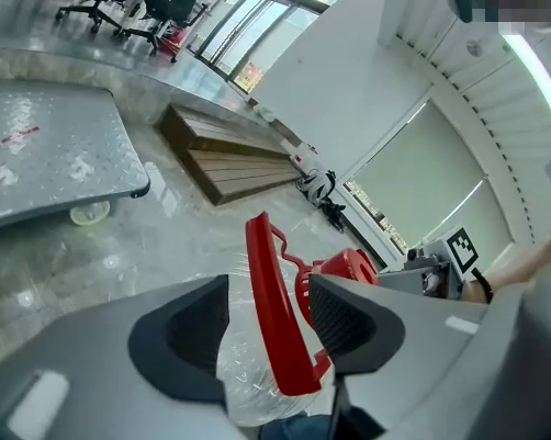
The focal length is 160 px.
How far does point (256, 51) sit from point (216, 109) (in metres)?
3.101

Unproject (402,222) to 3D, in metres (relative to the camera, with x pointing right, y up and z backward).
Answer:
(2.147, -0.095, -2.449)

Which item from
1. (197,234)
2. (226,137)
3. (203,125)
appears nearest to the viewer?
(197,234)

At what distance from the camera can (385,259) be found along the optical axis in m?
2.530

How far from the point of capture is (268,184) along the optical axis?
4.193 ft

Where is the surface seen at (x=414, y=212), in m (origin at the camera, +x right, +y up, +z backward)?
(2.320, 0.059, -2.325)

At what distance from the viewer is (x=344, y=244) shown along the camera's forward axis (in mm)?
1965

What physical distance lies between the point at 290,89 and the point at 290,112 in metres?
0.425

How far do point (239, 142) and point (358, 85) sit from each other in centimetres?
228.8

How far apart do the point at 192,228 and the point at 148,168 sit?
0.369m

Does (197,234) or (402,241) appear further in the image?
(402,241)

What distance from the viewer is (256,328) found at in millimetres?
569

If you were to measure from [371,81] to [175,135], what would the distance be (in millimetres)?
2821

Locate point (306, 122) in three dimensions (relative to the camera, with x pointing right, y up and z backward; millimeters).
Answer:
(521, 1575, -2379)

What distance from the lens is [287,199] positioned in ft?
5.213

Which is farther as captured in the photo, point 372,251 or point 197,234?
point 372,251

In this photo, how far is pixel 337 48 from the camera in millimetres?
1773

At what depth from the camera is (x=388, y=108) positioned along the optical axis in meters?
1.871

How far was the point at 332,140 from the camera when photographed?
2343mm

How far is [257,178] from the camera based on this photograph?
3.827 ft

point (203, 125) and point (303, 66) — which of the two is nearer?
point (203, 125)

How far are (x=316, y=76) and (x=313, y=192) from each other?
6.536 ft

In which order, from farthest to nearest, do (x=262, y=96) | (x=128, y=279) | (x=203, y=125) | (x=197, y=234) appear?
1. (x=262, y=96)
2. (x=203, y=125)
3. (x=197, y=234)
4. (x=128, y=279)
